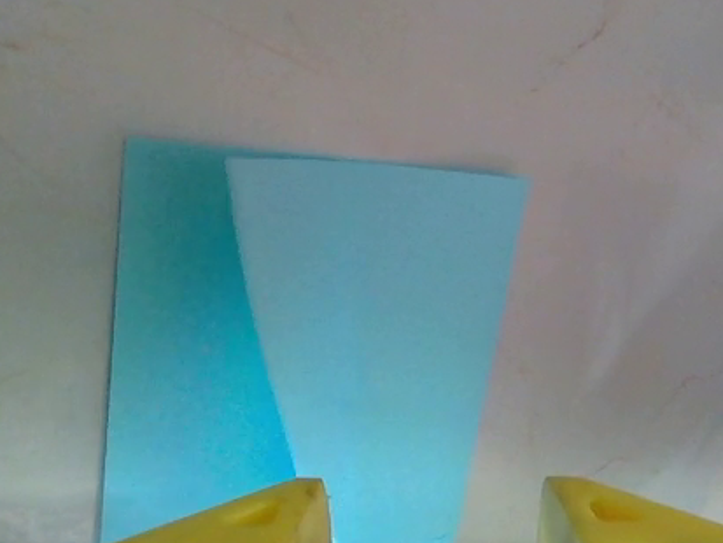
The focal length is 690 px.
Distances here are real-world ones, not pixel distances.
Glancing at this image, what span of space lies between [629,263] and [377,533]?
11.9 centimetres

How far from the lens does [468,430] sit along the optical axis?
18.8 cm

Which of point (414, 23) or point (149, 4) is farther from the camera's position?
point (414, 23)

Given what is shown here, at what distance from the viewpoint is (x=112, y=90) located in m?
0.108

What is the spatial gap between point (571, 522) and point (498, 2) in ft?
0.391

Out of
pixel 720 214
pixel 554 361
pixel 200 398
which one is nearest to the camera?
pixel 200 398

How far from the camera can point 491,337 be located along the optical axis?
0.603 ft

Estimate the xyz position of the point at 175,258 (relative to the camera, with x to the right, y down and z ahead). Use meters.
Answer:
(-0.032, -0.002, 0.121)

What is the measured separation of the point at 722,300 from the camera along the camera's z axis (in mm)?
282

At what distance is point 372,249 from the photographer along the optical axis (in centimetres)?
14.9

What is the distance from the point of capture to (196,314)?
0.127 m

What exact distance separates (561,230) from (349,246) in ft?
0.251

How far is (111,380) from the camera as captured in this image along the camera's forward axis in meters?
0.120

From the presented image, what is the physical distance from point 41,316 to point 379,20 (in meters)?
0.081

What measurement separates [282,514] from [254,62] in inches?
2.99

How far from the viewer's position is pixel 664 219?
23.0 centimetres

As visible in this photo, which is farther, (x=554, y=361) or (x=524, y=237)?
(x=554, y=361)

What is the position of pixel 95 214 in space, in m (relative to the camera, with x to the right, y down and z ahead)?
(-0.041, -0.009, 0.111)

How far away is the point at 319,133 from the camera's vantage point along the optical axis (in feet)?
0.436

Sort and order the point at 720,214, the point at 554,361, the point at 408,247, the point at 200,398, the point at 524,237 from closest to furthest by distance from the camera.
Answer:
the point at 200,398 < the point at 408,247 < the point at 524,237 < the point at 554,361 < the point at 720,214

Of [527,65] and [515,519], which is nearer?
[527,65]

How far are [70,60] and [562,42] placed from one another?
0.392ft

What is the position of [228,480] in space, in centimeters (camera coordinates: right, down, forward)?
(-2.6, 4.2, 14.1)
